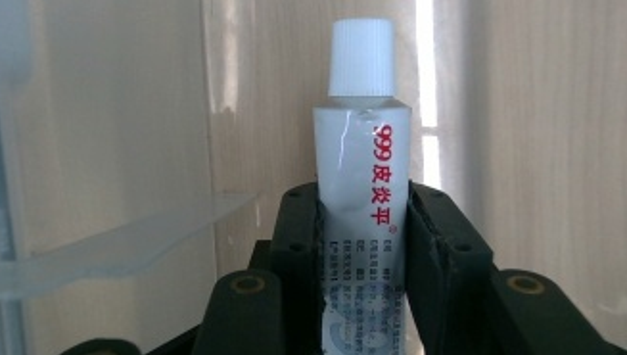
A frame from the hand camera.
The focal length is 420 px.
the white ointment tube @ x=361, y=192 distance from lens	9.1 cm
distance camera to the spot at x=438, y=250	8.0 cm
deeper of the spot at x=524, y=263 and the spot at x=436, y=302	the spot at x=524, y=263
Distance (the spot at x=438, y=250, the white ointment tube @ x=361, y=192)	2.1 cm
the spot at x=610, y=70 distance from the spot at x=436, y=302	10.9 cm
